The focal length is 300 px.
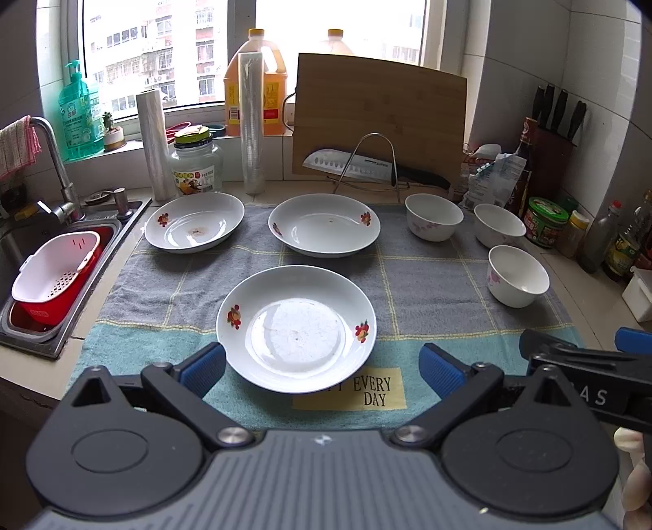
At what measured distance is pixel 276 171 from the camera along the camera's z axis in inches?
26.11

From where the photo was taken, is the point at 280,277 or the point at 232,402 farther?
the point at 280,277

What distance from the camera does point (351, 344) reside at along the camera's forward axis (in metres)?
0.342

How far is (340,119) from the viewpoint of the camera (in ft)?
1.749

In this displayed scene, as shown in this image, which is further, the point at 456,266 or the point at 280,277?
the point at 456,266

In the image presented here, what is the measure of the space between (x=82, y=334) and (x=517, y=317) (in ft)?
2.093

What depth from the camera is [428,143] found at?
55.5 centimetres

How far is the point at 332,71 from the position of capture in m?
0.492

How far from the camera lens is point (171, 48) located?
1.806 ft

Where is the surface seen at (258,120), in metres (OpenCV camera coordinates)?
(-0.124, -0.296, 0.525)

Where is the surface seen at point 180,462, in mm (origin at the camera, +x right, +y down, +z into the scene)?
(-29, 38, 48)

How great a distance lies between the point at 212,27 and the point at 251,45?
7.22 inches

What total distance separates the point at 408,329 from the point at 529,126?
0.532 metres

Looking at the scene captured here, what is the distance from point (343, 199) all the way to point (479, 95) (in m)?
0.422

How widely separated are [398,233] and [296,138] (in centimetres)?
26.6

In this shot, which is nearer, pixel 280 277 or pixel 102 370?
pixel 102 370

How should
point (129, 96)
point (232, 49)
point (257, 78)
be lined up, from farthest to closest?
point (129, 96) > point (232, 49) > point (257, 78)

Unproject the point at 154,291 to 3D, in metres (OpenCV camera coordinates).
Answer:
(-0.245, 0.025, 0.395)

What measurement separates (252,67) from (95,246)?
43.5cm

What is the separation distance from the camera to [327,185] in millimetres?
665

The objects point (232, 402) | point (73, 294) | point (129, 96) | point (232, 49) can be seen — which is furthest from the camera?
point (129, 96)

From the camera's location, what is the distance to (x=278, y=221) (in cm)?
50.3

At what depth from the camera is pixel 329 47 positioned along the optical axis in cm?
50.9
